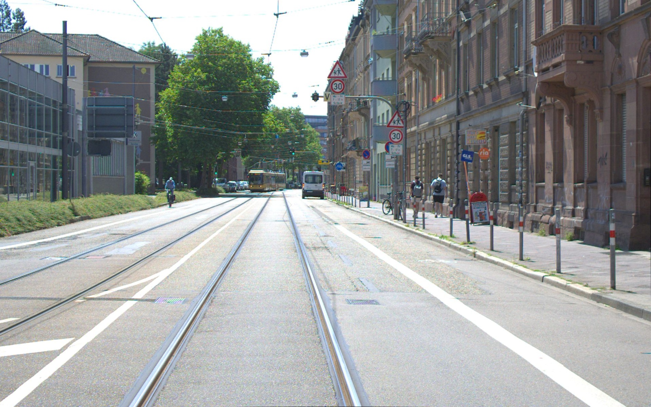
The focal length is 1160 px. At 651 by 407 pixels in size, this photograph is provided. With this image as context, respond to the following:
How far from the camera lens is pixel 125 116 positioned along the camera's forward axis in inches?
2951

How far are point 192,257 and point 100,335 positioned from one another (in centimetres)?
1115

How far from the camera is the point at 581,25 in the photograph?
28.7m

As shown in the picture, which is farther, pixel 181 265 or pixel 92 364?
pixel 181 265

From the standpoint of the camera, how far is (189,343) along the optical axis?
436 inches

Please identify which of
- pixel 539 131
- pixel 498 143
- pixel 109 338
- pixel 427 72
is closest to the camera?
pixel 109 338

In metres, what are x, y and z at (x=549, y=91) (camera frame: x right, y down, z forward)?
(5.61, -2.65, 28.75)

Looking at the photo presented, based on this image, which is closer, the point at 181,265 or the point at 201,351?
the point at 201,351

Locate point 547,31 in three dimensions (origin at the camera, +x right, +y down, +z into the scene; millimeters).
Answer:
(6301, -4688, 32682)

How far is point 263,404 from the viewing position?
796cm

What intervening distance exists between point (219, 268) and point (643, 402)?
12419 millimetres

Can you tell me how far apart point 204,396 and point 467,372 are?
233 cm

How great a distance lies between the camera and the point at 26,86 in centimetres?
5653

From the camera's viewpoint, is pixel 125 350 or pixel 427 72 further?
pixel 427 72

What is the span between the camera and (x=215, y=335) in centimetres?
1156

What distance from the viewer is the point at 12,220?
32.6 meters

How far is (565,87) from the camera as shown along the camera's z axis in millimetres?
28627

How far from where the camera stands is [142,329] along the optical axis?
11.9 metres

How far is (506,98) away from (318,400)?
31.8m

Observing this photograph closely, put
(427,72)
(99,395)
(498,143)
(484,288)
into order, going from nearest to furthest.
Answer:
1. (99,395)
2. (484,288)
3. (498,143)
4. (427,72)

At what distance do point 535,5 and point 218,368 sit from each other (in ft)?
85.9

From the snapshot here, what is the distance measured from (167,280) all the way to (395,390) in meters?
9.33

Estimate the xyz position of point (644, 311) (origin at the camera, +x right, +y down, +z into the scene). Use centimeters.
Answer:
(380, 131, 1375)
